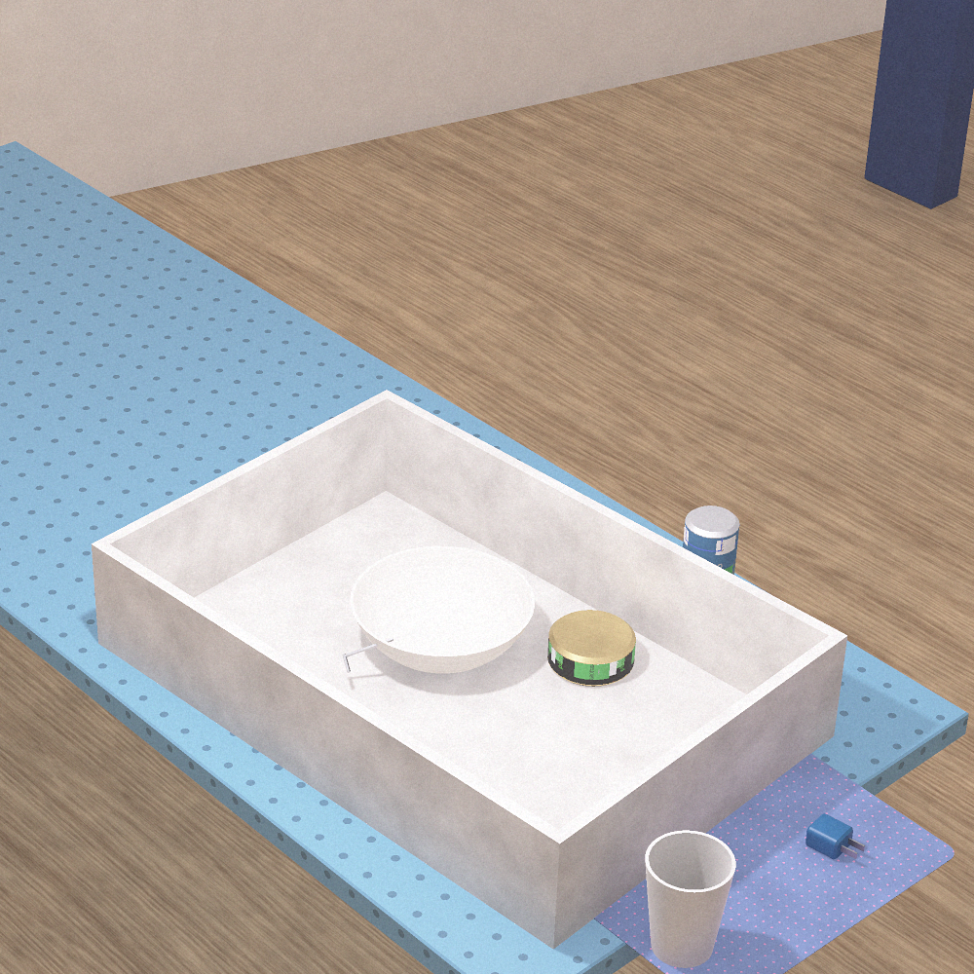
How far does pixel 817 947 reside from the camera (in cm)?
215.5

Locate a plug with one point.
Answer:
(832, 838)

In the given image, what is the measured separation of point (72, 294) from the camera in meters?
3.043

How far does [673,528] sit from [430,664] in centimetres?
138.1

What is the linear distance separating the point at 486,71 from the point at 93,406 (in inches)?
84.70

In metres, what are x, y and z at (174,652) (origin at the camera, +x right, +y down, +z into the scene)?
(-0.295, 0.156, 2.382)

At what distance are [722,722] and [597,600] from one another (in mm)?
347

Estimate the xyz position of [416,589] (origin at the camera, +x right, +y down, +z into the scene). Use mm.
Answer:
(-71, 103, 2524)

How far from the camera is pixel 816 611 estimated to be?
3572 mm

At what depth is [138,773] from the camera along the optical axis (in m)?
3.239

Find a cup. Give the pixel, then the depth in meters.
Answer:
(687, 895), 2.069 meters

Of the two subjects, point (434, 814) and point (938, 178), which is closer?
point (434, 814)

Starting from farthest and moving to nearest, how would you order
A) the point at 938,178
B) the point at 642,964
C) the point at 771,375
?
the point at 938,178
the point at 771,375
the point at 642,964

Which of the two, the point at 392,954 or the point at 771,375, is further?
the point at 771,375

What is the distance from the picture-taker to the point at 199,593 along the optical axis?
2.542m

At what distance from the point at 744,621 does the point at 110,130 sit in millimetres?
2400

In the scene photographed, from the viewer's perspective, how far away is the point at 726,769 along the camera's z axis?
2.251 meters

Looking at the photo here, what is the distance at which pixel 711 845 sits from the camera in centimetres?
212.5

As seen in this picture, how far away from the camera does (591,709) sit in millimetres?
2409
